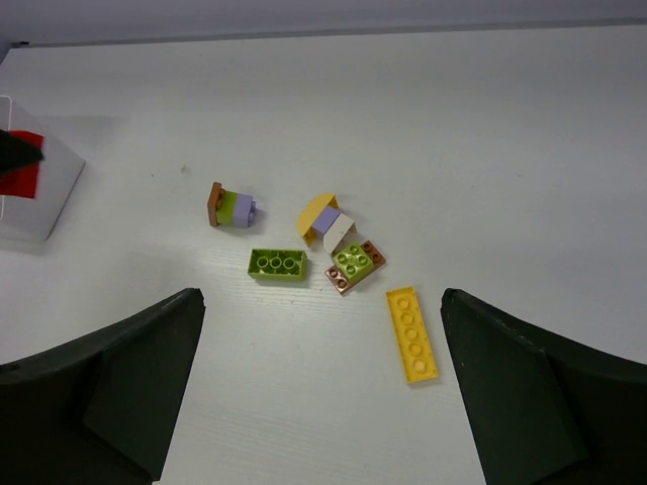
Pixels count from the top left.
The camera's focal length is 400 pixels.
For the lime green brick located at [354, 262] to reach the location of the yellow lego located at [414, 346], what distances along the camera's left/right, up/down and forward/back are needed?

5.9 centimetres to the right, 8.3 centimetres down, 2.6 centimetres back.

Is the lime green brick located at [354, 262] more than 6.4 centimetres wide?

No.

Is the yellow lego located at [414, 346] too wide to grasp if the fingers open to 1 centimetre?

Yes.

